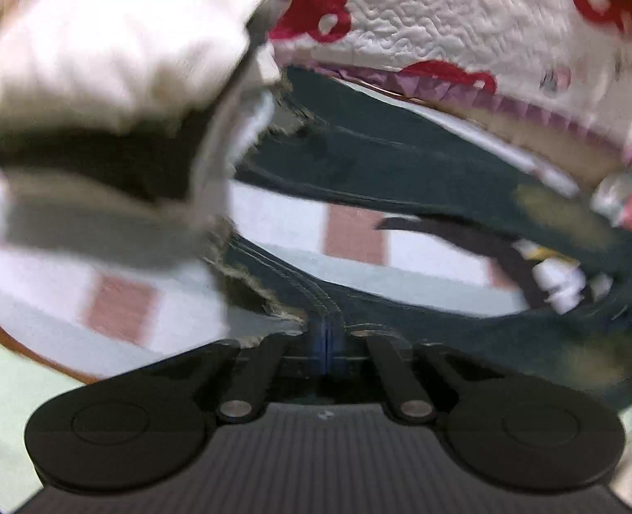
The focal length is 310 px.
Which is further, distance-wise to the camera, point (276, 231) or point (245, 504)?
point (276, 231)

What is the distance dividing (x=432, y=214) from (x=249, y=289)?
23.1 cm

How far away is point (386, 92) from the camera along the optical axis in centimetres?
51.3

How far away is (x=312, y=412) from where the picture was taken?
62mm

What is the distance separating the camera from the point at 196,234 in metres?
0.286

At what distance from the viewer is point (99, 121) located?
154mm

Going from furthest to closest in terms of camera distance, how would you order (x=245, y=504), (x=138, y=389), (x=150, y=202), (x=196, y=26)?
(x=150, y=202) → (x=196, y=26) → (x=138, y=389) → (x=245, y=504)

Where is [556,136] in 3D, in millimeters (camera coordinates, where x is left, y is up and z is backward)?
(-488, 244, -453)

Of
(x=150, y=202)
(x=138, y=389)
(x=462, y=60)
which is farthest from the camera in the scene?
(x=462, y=60)

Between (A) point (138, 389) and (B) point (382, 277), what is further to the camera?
(B) point (382, 277)

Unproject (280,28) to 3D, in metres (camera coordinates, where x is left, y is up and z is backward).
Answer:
(0.066, 0.409, -0.446)

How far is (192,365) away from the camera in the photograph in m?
0.080

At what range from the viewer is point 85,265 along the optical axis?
245 millimetres

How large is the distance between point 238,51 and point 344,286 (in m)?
0.209

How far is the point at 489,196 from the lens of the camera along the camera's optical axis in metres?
0.401

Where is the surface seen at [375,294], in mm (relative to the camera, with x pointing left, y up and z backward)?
(-55, -35, -282)

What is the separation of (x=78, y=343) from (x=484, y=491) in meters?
0.299

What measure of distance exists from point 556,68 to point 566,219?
11.50 inches

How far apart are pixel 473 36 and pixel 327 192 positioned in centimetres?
39.5

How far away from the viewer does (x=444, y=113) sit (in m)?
0.516

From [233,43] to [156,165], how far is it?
11.5 centimetres

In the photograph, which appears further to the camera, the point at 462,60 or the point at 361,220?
the point at 462,60

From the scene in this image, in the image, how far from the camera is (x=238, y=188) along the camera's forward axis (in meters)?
0.319
